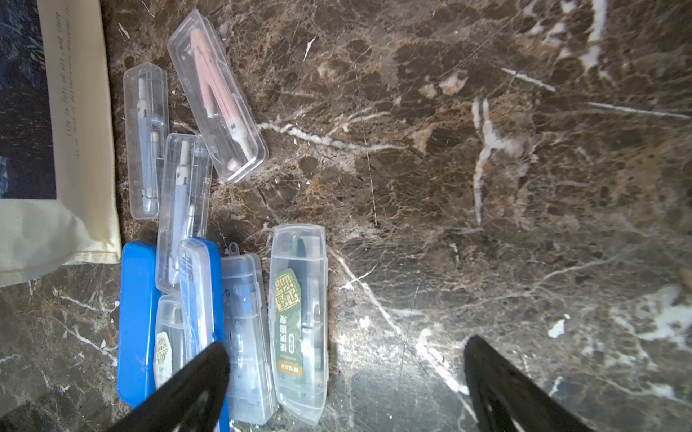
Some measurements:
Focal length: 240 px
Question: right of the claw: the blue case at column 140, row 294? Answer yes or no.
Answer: No

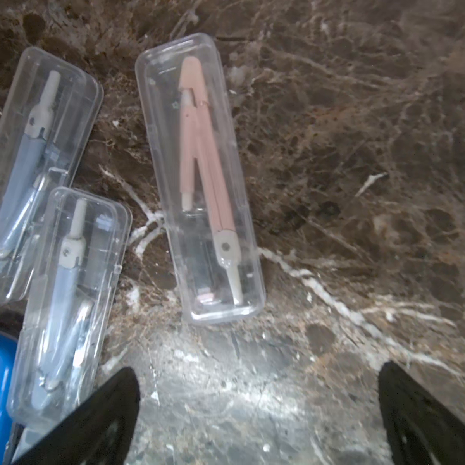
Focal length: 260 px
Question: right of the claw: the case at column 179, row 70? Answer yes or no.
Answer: No

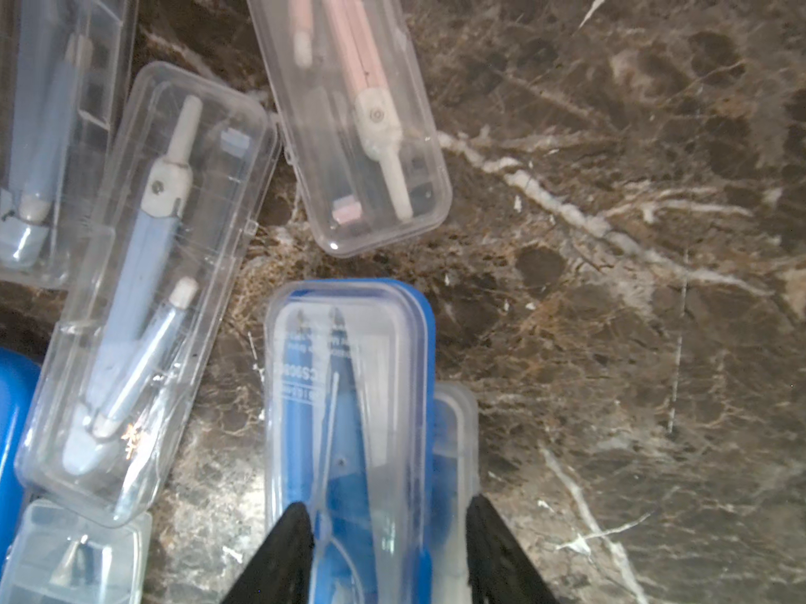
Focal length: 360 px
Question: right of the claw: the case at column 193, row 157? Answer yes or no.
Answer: No

